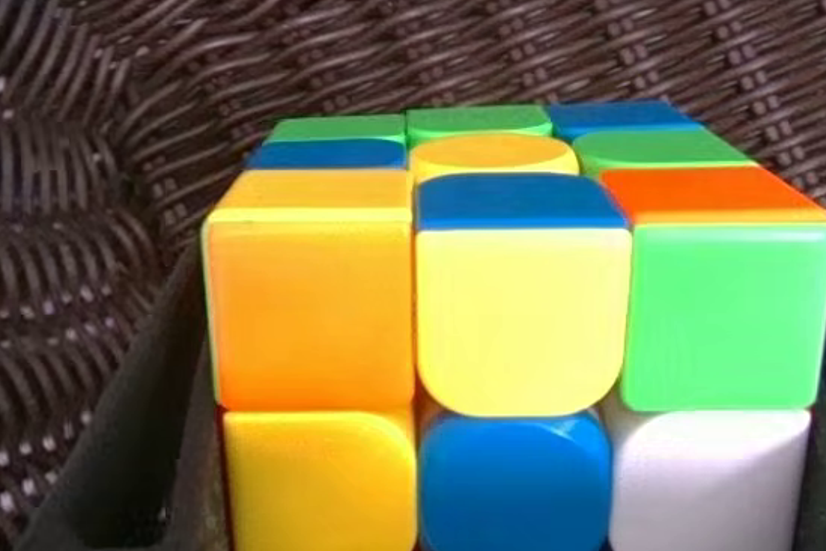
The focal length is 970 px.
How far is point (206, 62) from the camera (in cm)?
20.7
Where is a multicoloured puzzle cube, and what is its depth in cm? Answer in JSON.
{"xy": [522, 280], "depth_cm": 9.4}
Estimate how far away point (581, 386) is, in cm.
9.8
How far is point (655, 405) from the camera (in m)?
0.099
